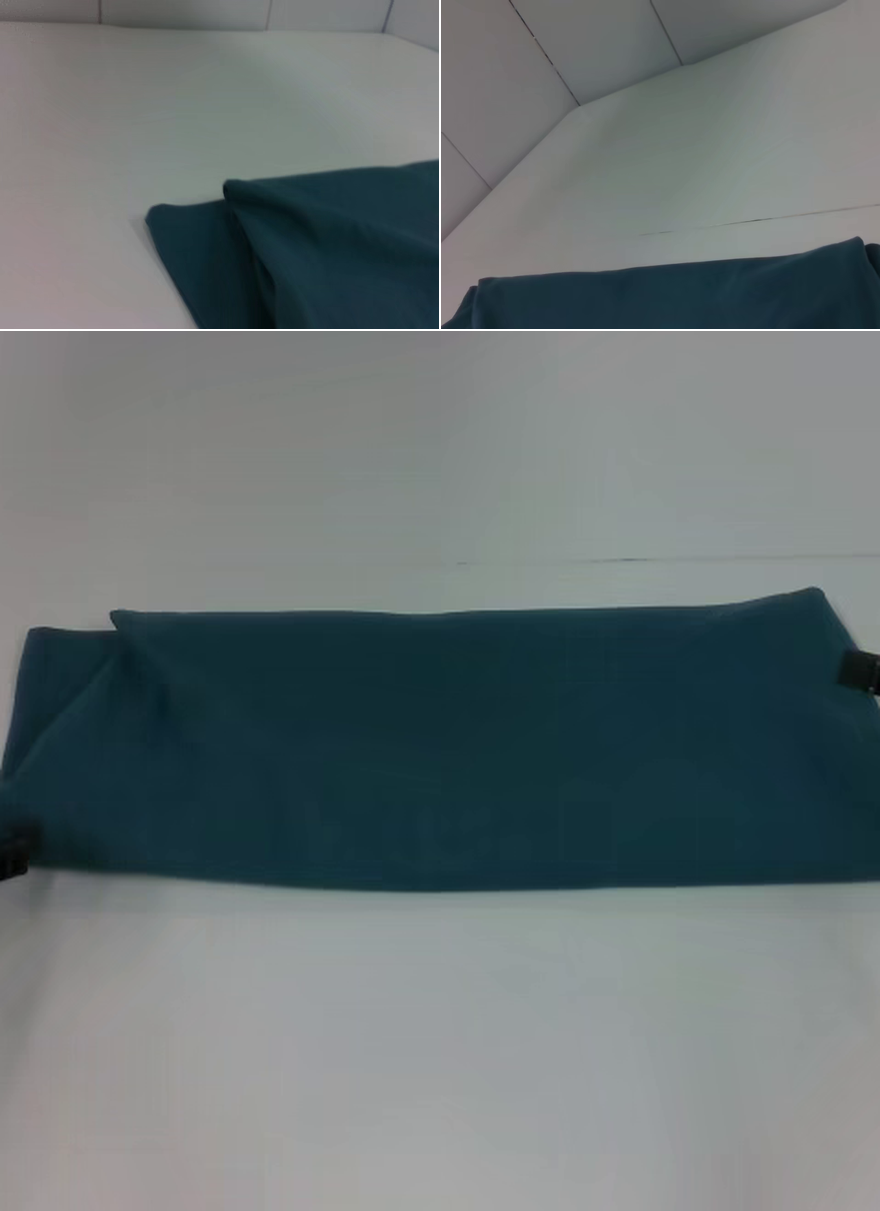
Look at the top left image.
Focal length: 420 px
1. Can you tell how far the spot at (x=415, y=286) is from the camera? [millimeters] Number only.
298
2. Guess how far the shirt seen at (x=329, y=254) is from the lens. [millimeters] Number only.
312
3. What's nearer the camera in this picture, the spot at (x=172, y=232) or the spot at (x=110, y=118)?
spot at (x=172, y=232)
4. Which is at less depth: the spot at (x=173, y=316) or the spot at (x=82, y=108)?
spot at (x=173, y=316)
5. Estimate the real-world distance between the shirt seen at (x=329, y=254) and the spot at (x=173, y=316). [millimeters] Number only.
125
6. depth of the spot at (x=421, y=150)
[millimeters] Number only.
519
7. How far away does the spot at (x=23, y=108) sit from the point where this was shot? [millimeters] Number only.
494
